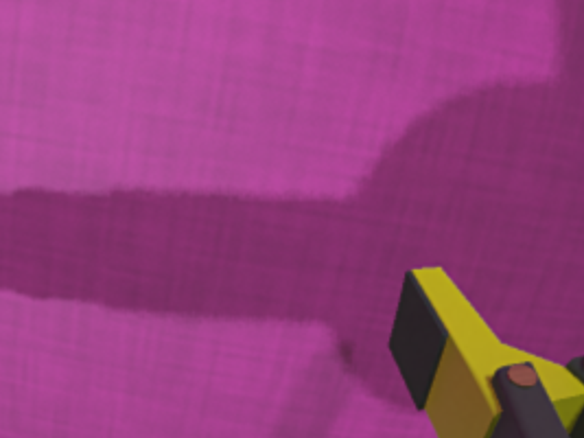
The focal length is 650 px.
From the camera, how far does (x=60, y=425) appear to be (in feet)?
0.477

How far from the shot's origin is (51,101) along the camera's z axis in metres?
0.117

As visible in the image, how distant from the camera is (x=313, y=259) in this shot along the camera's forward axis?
0.133 meters

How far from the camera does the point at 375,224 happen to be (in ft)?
0.430

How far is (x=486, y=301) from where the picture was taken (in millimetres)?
140

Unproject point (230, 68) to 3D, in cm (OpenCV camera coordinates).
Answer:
(-1.1, -2.8, 11.8)

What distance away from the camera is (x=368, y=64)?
0.392ft

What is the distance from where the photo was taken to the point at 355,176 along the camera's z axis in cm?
12.7

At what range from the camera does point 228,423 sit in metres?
0.147

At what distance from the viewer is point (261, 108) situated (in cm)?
12.1
